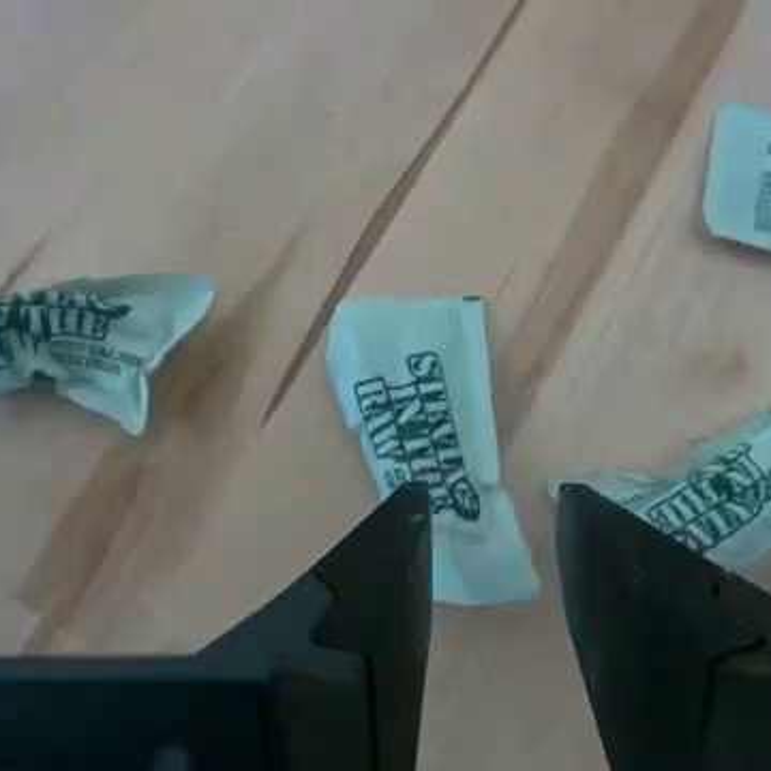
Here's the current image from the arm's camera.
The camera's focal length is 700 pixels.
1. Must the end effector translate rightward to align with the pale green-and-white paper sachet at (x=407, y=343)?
nope
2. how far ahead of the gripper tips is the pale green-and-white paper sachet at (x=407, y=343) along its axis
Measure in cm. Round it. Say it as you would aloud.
three centimetres
